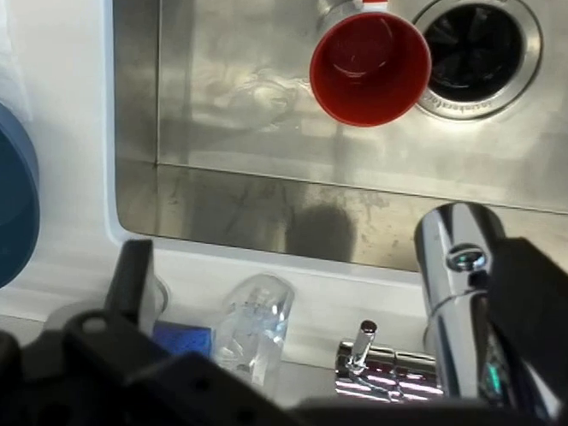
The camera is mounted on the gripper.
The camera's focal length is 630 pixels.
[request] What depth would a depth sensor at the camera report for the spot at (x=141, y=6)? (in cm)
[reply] 53.2 cm.
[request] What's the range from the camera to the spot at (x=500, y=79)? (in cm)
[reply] 59.3 cm.
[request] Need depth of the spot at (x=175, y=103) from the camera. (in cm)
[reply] 61.8 cm.
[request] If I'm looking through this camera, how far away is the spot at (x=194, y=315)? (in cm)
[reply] 51.8 cm.
